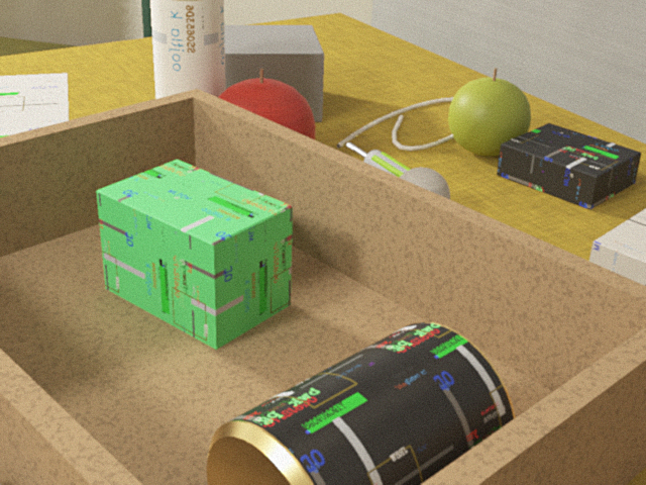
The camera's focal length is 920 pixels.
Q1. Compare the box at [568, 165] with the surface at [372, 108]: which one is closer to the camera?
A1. box at [568, 165]

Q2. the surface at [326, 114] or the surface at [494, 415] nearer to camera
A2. surface at [494, 415]

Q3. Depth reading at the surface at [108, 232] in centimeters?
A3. 52.0

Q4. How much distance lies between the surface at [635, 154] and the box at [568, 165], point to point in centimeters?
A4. 6.2

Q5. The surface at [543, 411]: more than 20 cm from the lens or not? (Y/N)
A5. Y

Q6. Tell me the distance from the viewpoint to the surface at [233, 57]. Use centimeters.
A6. 76.6

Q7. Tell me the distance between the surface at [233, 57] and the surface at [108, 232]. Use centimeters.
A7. 29.2

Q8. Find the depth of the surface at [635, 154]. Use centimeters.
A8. 69.4

